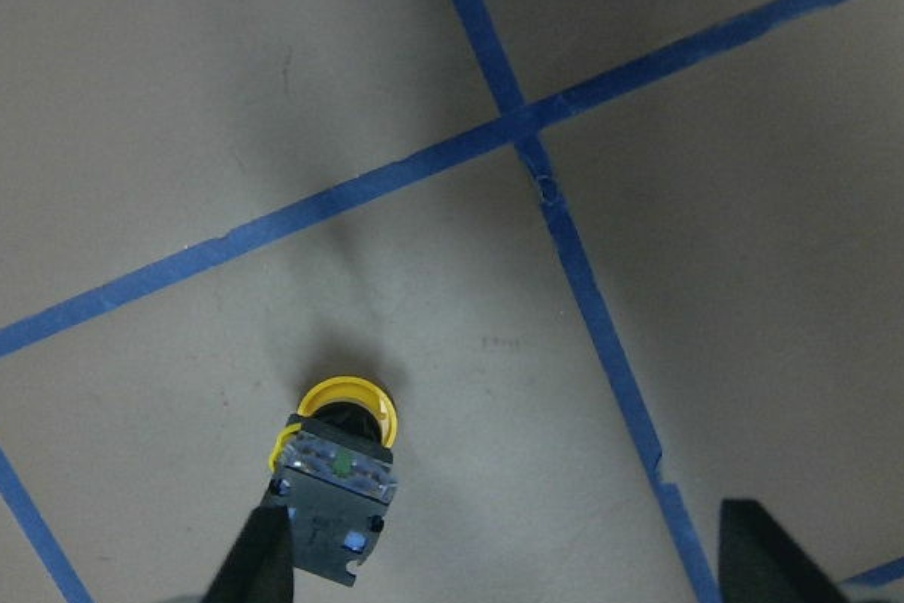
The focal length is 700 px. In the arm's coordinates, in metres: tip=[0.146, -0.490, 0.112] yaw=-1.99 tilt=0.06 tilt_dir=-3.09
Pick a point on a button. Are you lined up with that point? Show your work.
Button: at (336, 448)
Where the gripper would land: (471, 363)
Error right in the picture ~ -0.046 m
Error up in the picture ~ -0.008 m
Picture right, in the arm's axes = (cos(yaw), sin(yaw)) = (cos(-1.99), sin(-1.99)) = (-0.407, -0.913)
Picture up, in the arm's axes = (-sin(yaw), cos(yaw)) = (0.913, -0.407)
Move = error right * picture right + error up * picture up = -0.046 * (-0.407, -0.913) + (-0.008) * (0.913, -0.407) = (0.011, 0.045) m
Goal = tip + move = (0.146, -0.490) + (0.011, 0.045) = (0.157, -0.445) m
Length of the move = sqrt(0.011**2 + 0.045**2) = 0.046 m
Lined up (within 0.02 m)? 0.046 >= 0.02, so no
